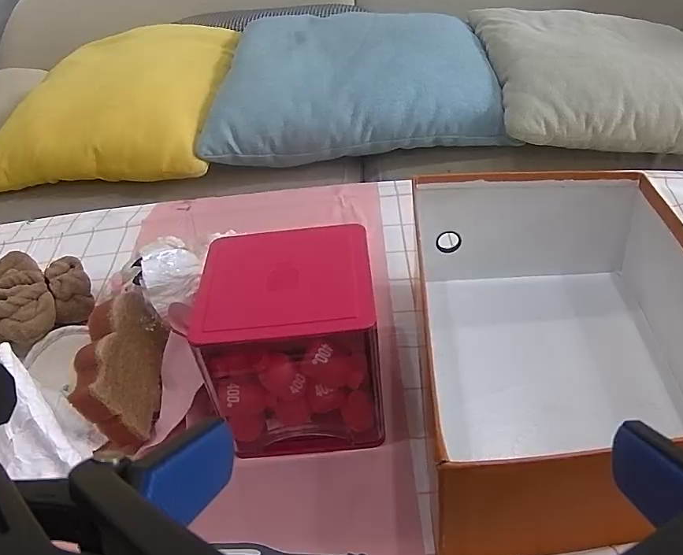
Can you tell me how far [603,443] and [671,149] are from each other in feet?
1.662

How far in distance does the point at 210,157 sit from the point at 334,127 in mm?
169

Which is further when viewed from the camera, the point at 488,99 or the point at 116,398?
the point at 488,99

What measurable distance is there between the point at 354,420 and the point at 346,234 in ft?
0.433

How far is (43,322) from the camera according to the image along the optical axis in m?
0.509

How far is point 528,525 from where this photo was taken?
0.982 feet

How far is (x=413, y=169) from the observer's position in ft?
2.593

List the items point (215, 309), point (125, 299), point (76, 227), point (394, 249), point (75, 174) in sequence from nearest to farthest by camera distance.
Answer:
1. point (215, 309)
2. point (125, 299)
3. point (394, 249)
4. point (76, 227)
5. point (75, 174)

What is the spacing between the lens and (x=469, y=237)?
52.6cm

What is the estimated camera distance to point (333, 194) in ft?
2.288

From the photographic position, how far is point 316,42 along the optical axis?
0.856 m

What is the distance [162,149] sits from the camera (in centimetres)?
76.2

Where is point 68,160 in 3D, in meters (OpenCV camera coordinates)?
(-0.399, -0.166, 0.781)

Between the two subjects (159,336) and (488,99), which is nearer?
(159,336)

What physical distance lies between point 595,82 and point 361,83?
315mm

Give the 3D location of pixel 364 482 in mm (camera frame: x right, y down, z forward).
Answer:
(13, 142, 394)

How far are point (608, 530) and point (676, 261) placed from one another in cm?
22.7

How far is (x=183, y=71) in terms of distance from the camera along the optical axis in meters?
0.859

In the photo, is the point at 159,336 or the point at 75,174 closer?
the point at 159,336

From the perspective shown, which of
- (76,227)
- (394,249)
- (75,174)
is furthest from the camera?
(75,174)

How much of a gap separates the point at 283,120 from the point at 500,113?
0.940 ft

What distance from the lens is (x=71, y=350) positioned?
1.734 ft

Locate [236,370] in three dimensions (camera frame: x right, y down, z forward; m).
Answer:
(-0.068, 0.059, 0.374)
